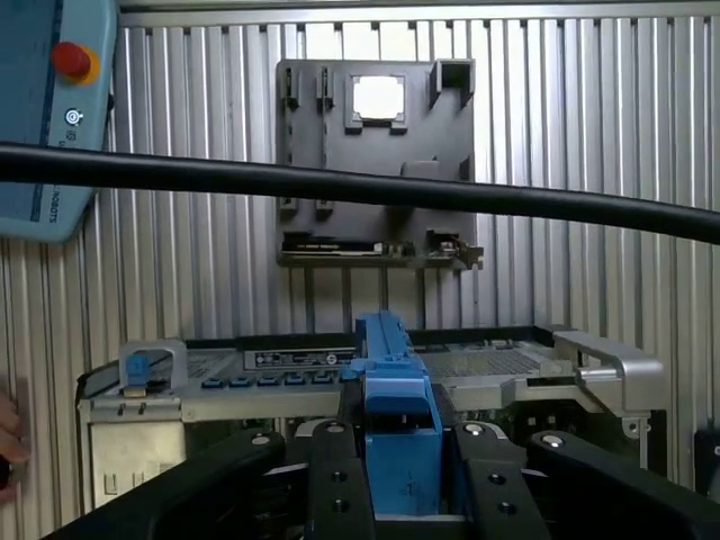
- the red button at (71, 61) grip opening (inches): 1.3
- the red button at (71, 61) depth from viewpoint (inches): 15.9
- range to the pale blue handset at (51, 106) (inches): 16.9
